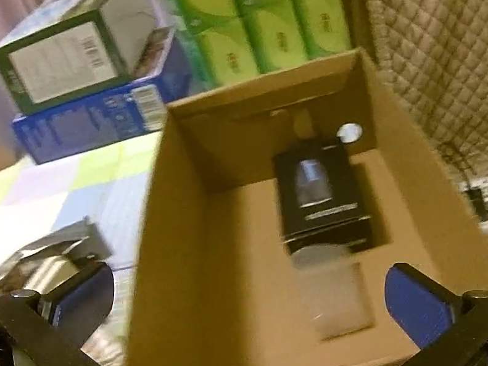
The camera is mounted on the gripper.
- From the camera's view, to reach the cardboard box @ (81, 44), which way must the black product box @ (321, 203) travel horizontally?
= left
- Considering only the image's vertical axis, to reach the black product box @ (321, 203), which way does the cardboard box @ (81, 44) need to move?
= down
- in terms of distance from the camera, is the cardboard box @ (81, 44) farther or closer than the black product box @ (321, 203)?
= farther
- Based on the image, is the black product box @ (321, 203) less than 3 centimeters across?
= nope
